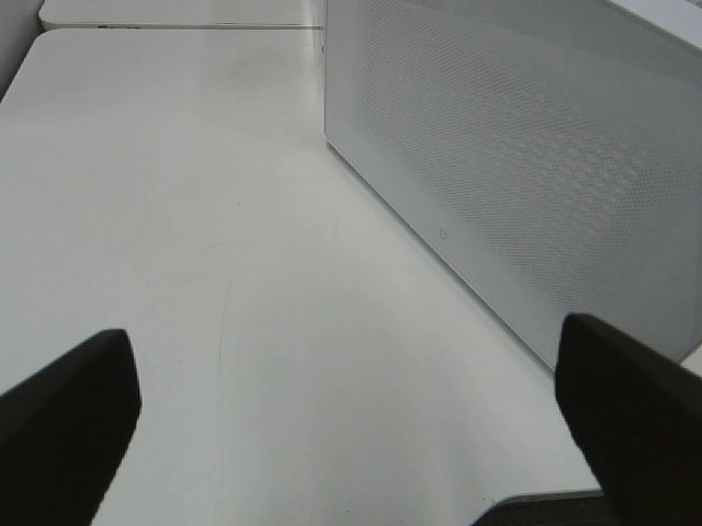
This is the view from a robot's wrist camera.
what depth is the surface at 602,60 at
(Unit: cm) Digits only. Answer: 26.1
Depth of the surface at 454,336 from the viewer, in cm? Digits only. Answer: 40.9
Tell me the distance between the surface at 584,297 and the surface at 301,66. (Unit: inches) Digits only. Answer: 17.3
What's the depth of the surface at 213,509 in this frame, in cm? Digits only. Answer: 32.5
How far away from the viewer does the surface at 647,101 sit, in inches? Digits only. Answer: 9.8
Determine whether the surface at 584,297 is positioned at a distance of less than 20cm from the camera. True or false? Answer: false
